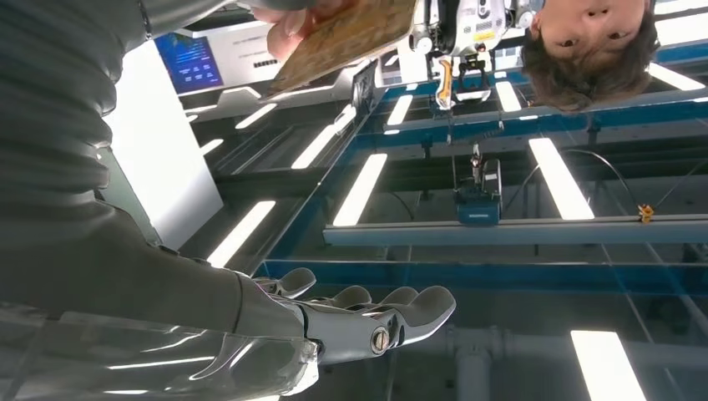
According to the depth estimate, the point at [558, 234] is 7.6 feet from the camera.
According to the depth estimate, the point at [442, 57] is 6.7 feet from the camera.
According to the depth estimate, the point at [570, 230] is 7.5 feet from the camera.
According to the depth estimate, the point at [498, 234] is 8.1 feet from the camera.
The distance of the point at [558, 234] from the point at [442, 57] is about 4.4 feet.
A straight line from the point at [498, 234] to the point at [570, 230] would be 1.4 feet long.
